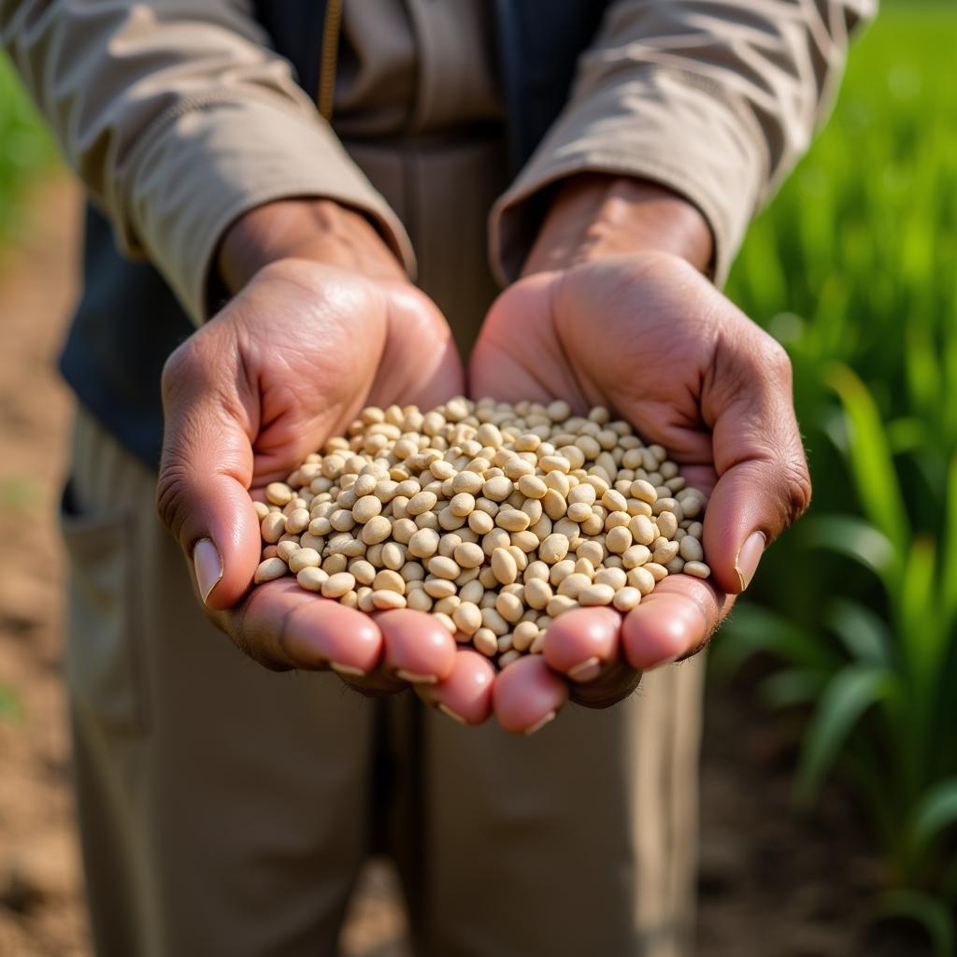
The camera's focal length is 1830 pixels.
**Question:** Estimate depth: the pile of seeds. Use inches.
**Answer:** About 20.3 inches.

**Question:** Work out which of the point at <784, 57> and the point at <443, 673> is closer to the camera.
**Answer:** The point at <443, 673>.

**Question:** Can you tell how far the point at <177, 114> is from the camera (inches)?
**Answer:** About 21.4 inches.

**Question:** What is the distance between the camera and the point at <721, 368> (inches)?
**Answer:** About 19.8 inches.

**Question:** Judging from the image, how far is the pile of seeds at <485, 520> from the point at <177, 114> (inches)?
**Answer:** About 6.1 inches.

